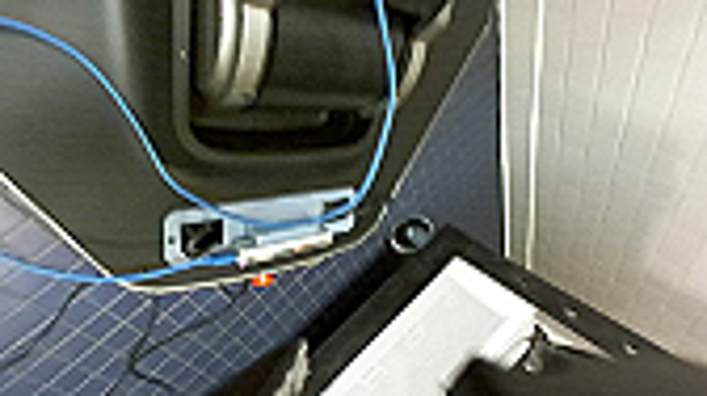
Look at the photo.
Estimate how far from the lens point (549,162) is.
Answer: roughly 1252 millimetres
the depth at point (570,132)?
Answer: roughly 1114 millimetres
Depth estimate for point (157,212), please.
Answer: roughly 320 millimetres
